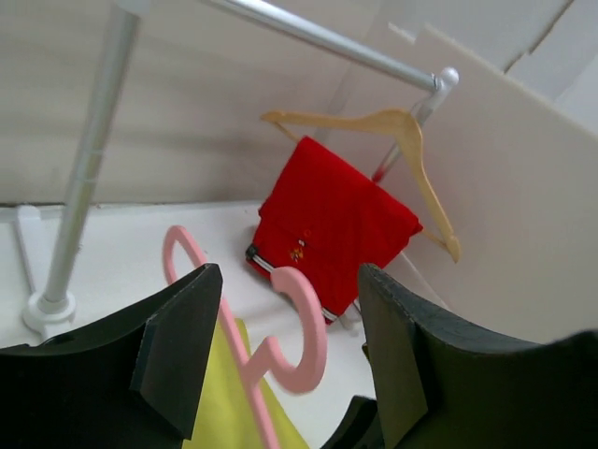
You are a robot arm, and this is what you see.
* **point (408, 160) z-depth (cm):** 60.4
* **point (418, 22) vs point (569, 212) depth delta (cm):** 30.0
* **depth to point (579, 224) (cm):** 55.5
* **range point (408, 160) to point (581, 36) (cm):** 136.5
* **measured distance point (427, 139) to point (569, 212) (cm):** 27.3
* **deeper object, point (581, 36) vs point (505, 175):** point (581, 36)
